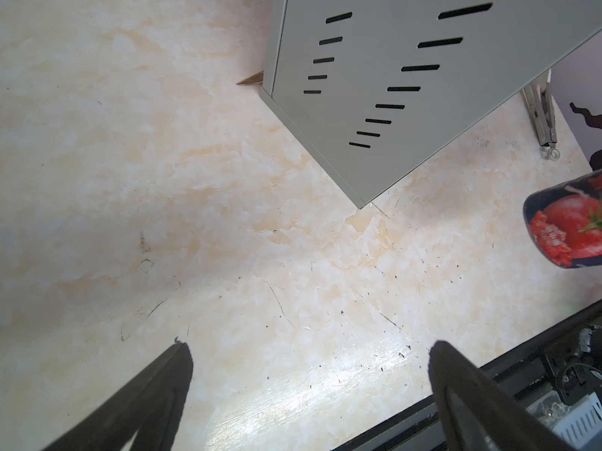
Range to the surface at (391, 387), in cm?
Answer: 30.6
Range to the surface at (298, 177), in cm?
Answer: 34.1
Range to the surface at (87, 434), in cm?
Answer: 6.1
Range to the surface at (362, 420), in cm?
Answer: 29.0
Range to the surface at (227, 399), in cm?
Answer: 26.6
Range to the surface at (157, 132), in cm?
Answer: 31.2
